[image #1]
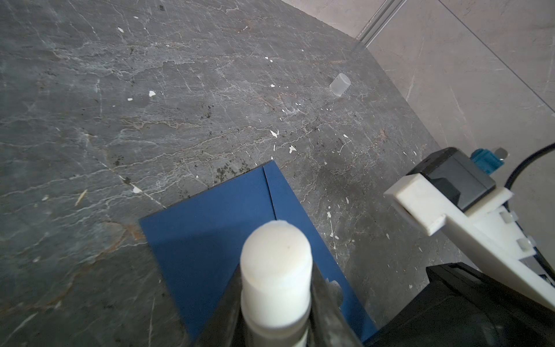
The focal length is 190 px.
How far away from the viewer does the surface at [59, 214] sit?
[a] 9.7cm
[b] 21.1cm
a

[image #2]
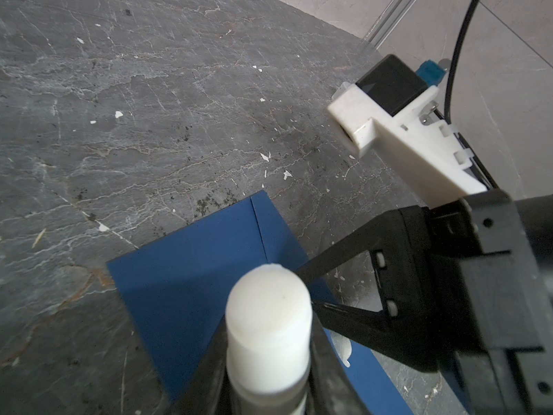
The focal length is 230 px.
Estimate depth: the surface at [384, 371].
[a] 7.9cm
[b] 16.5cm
b

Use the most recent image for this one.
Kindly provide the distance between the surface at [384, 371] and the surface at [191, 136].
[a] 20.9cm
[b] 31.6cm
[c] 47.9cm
a

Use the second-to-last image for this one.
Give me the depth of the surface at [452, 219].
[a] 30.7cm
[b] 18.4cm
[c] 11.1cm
c

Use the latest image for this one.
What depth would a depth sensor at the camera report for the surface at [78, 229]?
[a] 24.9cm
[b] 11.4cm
b

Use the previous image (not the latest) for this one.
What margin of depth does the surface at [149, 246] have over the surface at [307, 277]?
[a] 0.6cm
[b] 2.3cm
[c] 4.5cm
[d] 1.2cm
c

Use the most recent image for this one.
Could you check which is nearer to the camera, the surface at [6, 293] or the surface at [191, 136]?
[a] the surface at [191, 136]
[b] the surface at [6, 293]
b

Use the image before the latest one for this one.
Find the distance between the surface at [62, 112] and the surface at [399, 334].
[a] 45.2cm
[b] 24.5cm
b

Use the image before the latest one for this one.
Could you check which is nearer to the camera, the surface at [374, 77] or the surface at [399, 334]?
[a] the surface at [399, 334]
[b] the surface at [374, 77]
a

